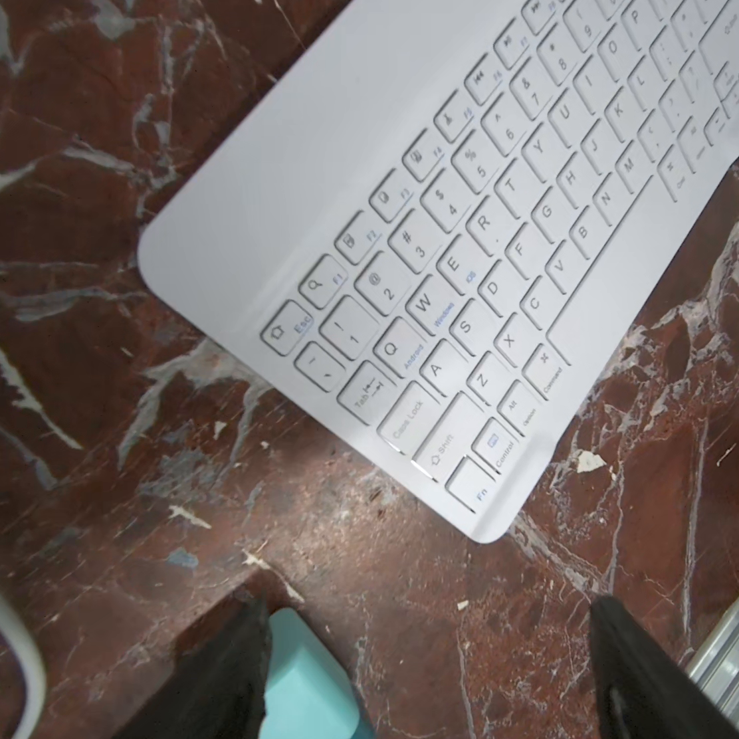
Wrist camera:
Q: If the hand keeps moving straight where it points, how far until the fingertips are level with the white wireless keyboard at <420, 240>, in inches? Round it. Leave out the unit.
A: 3
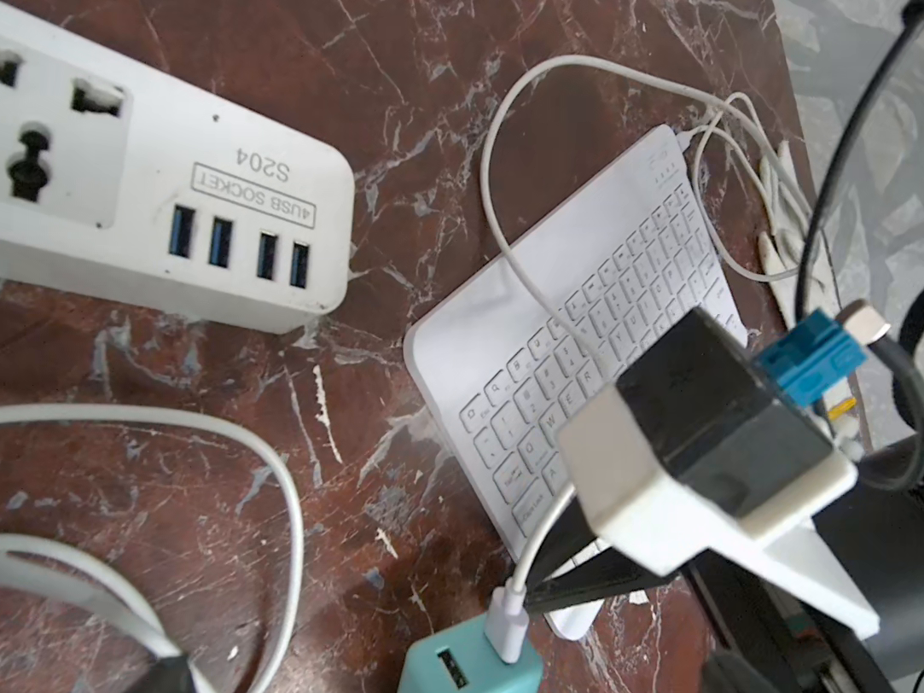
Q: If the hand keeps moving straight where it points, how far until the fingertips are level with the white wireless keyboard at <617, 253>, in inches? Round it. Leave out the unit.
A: 9
